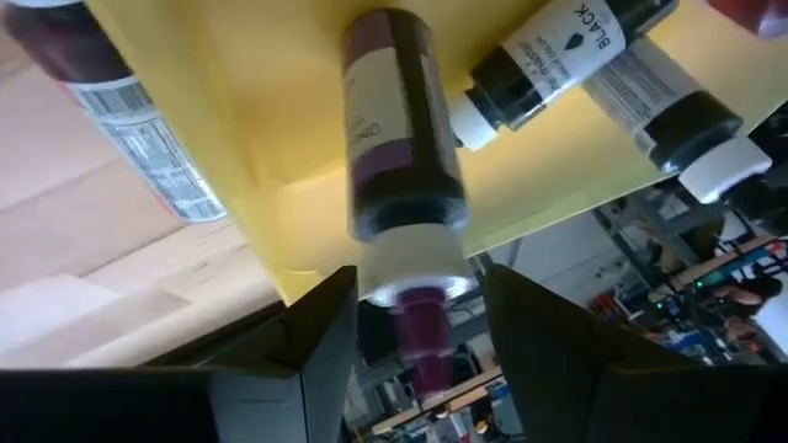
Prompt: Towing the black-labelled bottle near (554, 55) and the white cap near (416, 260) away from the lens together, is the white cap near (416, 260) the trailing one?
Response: yes

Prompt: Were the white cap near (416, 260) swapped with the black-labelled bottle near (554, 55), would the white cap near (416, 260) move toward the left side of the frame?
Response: no

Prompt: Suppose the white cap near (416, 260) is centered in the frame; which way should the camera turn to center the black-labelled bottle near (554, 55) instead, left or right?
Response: right

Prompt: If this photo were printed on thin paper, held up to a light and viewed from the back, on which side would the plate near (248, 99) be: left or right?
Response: right

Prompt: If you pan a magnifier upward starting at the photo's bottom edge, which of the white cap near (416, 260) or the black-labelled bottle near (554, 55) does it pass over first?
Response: the white cap

